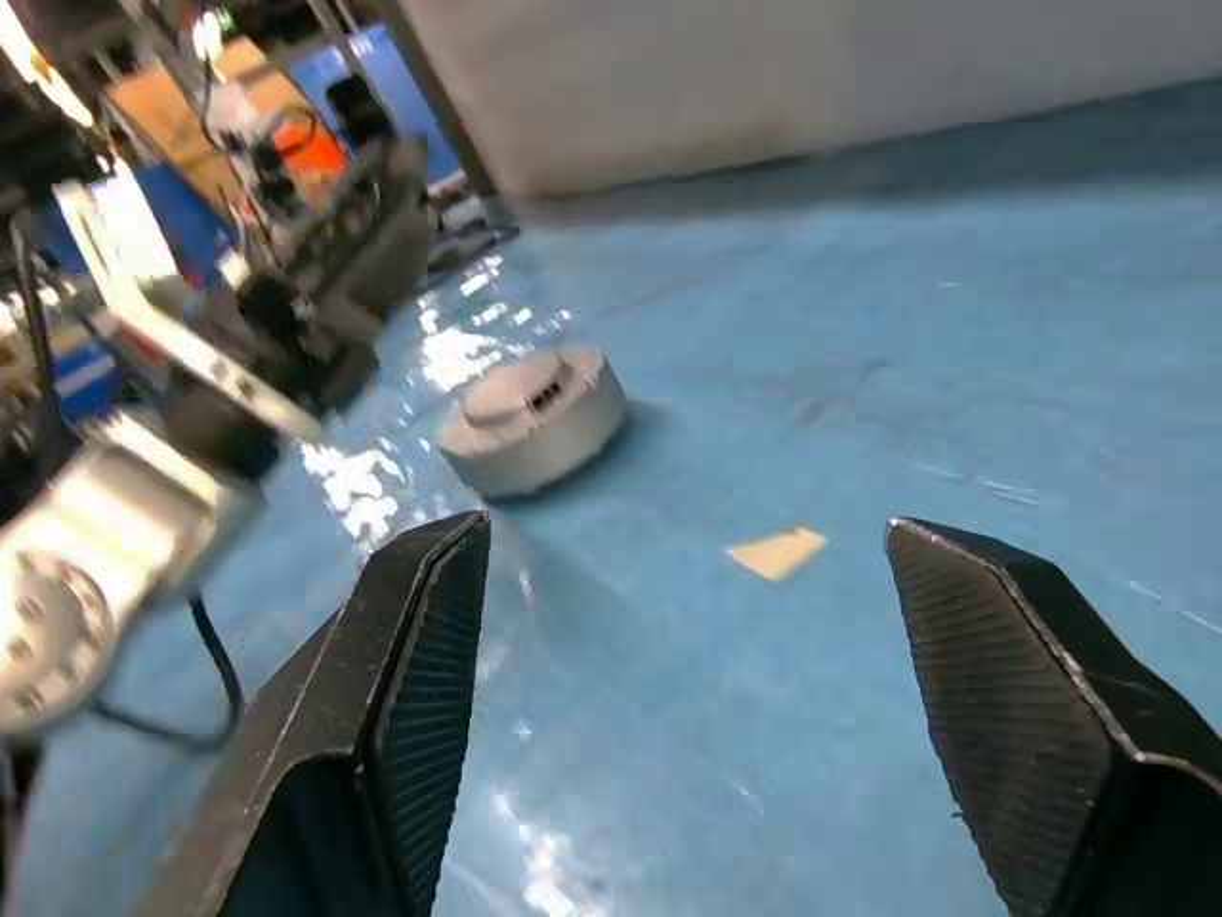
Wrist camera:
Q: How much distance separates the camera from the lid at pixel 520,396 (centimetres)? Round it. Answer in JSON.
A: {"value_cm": 36}
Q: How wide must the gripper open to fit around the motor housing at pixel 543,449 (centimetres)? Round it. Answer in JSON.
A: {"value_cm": 9}
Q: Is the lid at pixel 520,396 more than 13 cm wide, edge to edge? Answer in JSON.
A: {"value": false}
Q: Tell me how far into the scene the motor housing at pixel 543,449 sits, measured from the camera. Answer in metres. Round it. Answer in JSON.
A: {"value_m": 0.35}
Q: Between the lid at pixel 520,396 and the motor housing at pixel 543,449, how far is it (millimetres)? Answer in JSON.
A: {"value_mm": 32}
